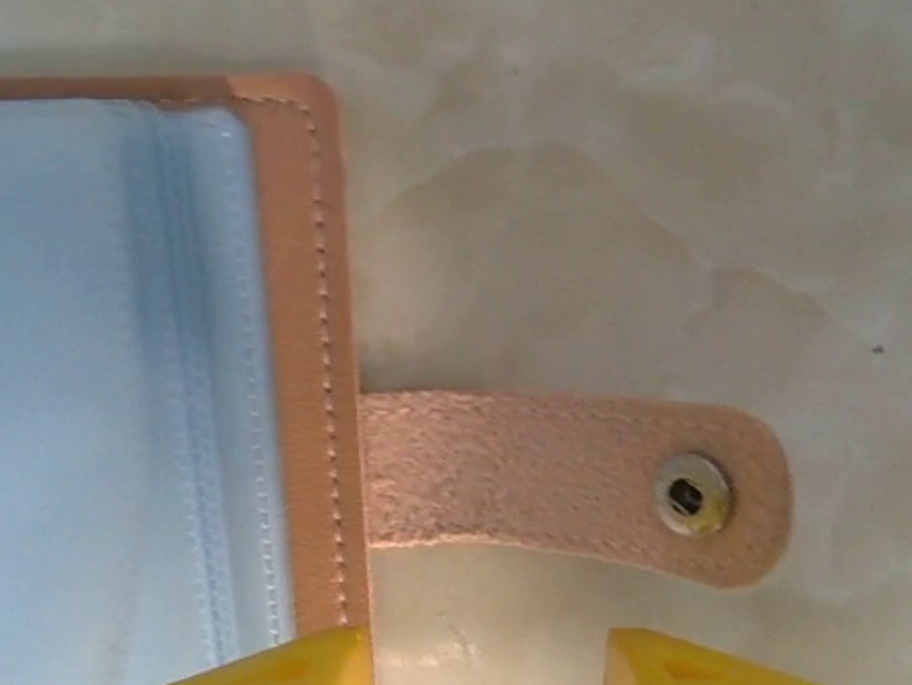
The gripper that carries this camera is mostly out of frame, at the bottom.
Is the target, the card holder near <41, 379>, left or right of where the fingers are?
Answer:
Pretty sure it's left.
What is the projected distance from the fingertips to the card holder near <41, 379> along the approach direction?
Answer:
Estimated 16 millimeters.
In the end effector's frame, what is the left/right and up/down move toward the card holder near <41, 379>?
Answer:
Move 54 millimeters left and 30 millimeters up.
